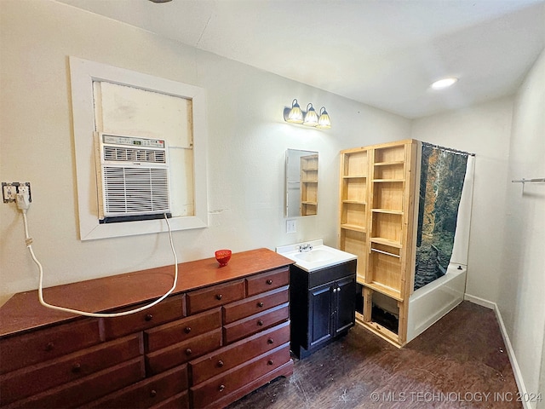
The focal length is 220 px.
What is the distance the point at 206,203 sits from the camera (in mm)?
1791

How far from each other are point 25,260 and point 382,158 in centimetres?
287

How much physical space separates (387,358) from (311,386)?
78cm

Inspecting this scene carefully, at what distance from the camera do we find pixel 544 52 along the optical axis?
1.62 metres

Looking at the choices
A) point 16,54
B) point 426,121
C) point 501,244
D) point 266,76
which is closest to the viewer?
point 16,54

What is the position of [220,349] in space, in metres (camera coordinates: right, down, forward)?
(-0.34, 0.95, 1.44)

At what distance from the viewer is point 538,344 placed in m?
1.41

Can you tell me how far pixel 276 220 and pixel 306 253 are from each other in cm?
50

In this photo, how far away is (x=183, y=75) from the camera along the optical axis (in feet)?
5.46

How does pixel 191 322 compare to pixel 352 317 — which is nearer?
pixel 191 322

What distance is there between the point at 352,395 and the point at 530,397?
3.74 feet

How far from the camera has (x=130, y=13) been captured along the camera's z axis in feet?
4.43

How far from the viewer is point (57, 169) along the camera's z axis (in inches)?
51.9

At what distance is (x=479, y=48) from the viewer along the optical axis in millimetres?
1660

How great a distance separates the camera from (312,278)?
1.85 m

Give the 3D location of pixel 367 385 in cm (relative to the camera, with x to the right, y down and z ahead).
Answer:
(73, 138, 168)

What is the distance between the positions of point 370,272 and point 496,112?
2484 mm

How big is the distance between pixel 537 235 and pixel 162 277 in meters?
2.66

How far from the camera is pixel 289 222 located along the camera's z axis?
2279 millimetres

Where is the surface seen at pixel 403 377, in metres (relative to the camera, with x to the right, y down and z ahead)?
(1.05, 1.38, 1.75)

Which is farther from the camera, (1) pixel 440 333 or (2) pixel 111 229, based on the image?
(1) pixel 440 333

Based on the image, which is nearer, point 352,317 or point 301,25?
point 301,25

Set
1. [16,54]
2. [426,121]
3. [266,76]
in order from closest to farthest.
[16,54]
[266,76]
[426,121]
